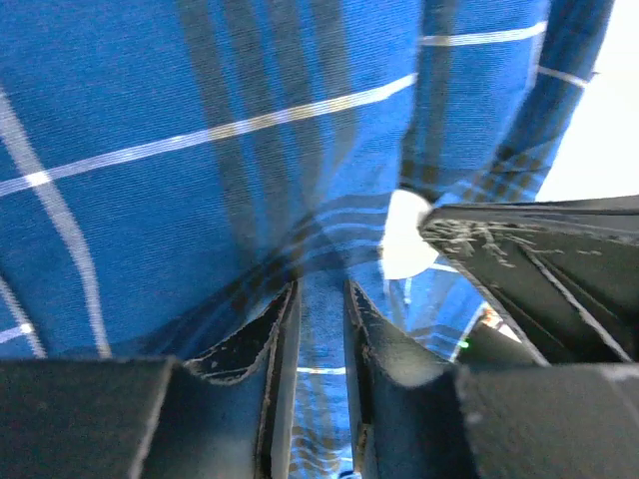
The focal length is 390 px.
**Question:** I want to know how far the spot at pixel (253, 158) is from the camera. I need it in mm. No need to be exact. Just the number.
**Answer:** 91

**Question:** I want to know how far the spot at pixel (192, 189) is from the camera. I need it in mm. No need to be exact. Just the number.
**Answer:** 87

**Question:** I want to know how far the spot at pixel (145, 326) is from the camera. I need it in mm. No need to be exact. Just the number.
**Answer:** 96

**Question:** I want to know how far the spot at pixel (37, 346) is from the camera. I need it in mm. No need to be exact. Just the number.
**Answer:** 83

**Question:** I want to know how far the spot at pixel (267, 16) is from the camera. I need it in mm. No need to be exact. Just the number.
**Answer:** 79

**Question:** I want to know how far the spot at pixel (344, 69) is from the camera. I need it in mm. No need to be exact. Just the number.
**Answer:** 87

